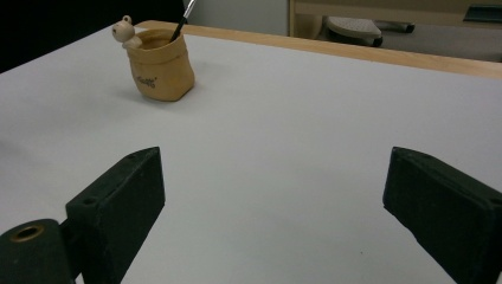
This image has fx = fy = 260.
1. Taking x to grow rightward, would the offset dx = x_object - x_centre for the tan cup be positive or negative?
negative
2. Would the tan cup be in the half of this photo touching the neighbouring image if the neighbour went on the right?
no
